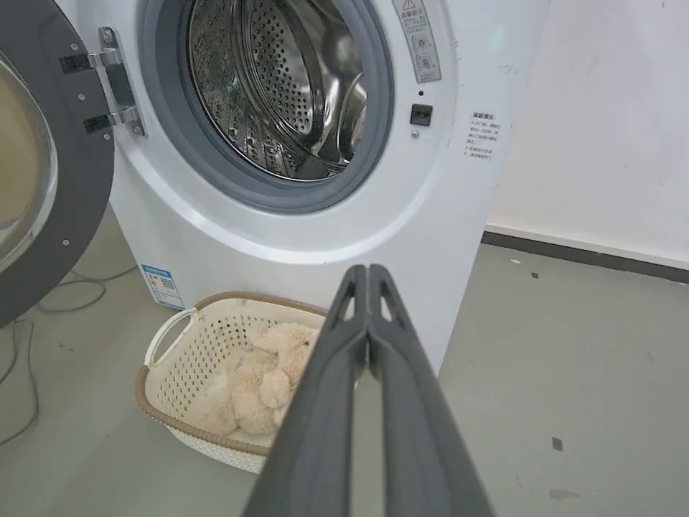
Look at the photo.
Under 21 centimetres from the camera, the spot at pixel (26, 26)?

No.

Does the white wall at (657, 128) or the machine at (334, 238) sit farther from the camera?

The white wall.

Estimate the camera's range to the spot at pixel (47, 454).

About 55.3 centimetres.

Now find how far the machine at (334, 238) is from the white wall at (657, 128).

About 76.1 centimetres.

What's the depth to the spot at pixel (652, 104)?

About 68.2 centimetres.

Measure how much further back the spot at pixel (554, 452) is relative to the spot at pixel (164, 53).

About 10.3 centimetres.

